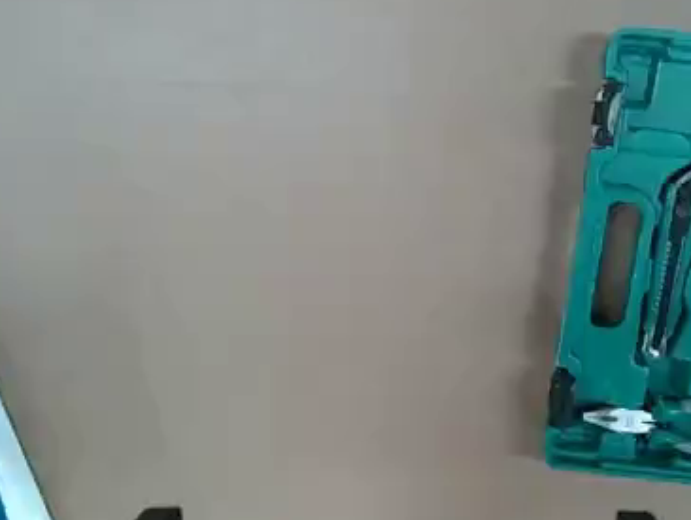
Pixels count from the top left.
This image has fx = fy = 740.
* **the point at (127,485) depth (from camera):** 0.69 meters
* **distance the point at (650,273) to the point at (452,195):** 0.17 meters
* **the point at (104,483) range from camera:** 0.69 meters
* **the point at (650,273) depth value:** 0.56 meters
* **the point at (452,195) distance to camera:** 0.59 meters
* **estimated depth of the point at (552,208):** 0.58 meters
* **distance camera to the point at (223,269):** 0.63 meters
